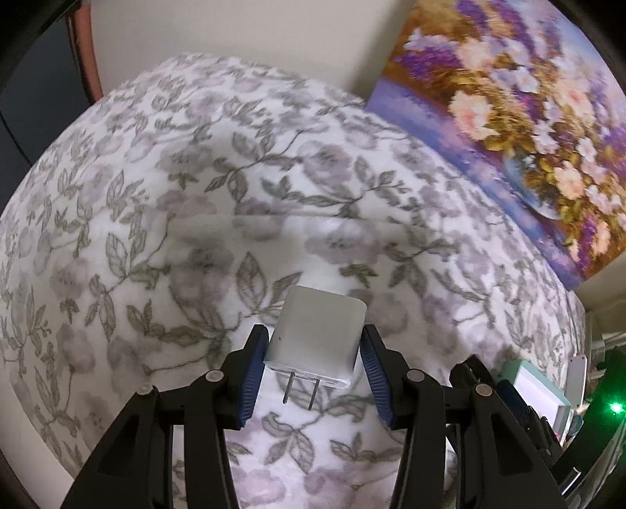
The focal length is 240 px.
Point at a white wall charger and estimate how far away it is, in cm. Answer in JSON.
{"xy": [318, 334], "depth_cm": 11.2}
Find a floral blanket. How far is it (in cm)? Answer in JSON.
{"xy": [176, 195], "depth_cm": 21.0}
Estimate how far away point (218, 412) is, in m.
0.061
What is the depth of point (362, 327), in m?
0.116
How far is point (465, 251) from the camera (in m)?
0.241
